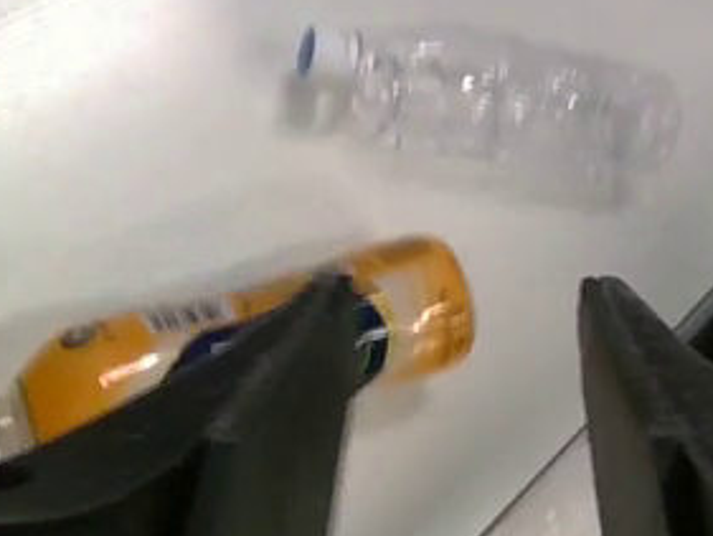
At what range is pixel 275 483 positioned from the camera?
0.101 metres

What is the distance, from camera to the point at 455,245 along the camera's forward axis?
0.527 meters

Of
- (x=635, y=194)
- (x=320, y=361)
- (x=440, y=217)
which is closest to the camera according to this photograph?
(x=320, y=361)

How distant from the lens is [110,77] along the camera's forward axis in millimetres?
469

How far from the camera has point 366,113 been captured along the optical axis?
20.27 inches

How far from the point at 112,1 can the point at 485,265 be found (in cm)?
22.8

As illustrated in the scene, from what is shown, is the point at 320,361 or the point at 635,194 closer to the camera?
the point at 320,361

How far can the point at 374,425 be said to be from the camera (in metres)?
0.492

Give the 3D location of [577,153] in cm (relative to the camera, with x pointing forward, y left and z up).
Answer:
(56.2, -12.8, 6.6)

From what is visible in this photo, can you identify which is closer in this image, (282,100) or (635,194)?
(282,100)

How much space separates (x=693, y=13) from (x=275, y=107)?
12.07 inches

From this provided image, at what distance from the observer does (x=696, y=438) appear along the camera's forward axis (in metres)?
0.083

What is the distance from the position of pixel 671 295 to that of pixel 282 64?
0.873 ft

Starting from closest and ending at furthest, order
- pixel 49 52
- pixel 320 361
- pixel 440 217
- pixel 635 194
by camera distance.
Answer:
pixel 320 361 < pixel 49 52 < pixel 440 217 < pixel 635 194

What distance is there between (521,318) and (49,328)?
0.774 feet

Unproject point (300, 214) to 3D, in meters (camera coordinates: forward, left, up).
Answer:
(0.495, 0.026, 0.027)

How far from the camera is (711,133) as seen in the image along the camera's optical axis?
615 mm

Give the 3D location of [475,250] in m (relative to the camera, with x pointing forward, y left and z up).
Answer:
(0.531, -0.065, 0.010)

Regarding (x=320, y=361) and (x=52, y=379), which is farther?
(x=52, y=379)

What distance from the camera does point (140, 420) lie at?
0.311 ft

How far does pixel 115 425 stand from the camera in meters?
0.095

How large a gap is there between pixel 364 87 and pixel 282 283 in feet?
0.370

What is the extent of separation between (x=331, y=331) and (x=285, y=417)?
26mm
